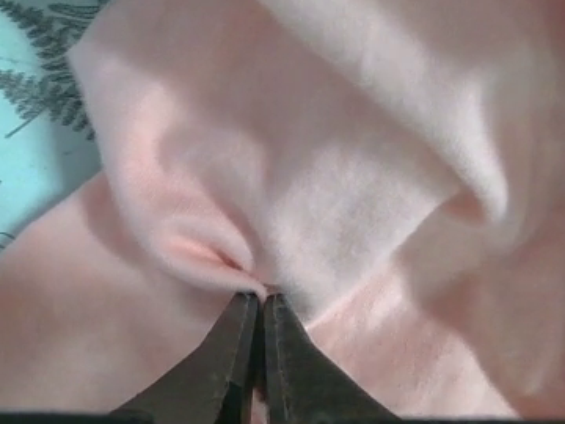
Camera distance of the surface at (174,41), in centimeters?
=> Approx. 14.2cm.
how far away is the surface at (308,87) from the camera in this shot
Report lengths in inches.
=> Approx. 5.4in.
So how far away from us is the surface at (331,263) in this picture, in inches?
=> Approx. 5.5in.
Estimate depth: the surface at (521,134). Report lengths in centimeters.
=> Approx. 13.7cm.
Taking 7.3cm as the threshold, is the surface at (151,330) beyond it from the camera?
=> Yes.
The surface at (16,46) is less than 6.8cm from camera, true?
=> No.
